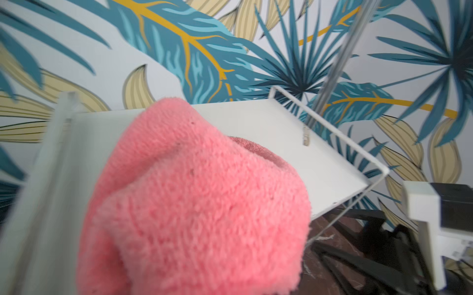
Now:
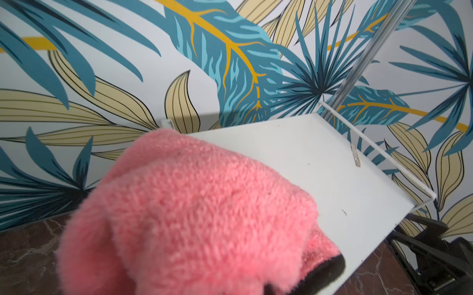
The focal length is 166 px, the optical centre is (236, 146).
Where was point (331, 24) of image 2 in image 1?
[297, 17]
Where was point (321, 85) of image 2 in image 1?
[301, 83]
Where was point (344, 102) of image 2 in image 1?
[329, 100]
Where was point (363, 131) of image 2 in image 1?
[349, 129]
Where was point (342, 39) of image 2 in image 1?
[314, 34]
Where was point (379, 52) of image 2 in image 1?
[357, 46]
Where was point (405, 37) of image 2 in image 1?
[381, 28]
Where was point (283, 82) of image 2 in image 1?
[255, 79]
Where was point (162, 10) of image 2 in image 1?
[105, 2]
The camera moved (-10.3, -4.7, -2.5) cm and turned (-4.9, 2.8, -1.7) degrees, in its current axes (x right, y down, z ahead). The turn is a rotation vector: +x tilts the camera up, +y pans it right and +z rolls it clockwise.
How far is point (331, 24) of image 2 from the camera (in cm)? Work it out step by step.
Same point in image 1: (297, 17)
Lens distortion: small, but non-square pixels can throw off triangulation
Depth ~ 44.8 cm
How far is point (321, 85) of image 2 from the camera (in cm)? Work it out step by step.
Same point in image 1: (301, 83)
Lens distortion: small
Without the rotation = (301, 83) rotated by (4.9, -2.8, 1.7) degrees = (296, 69)
Shift in x = 296 - 321 = -25 px
Pixels from centre = 296 - 236 = 60 px
Depth = (focal length * move right - pixels from centre * move ahead) / shift = (166 * (-10.3) - 60 * (-2.5)) / (-25) = (-1709.8 - (-150)) / (-25) = -1559.8 / (-25) = 62.4 cm
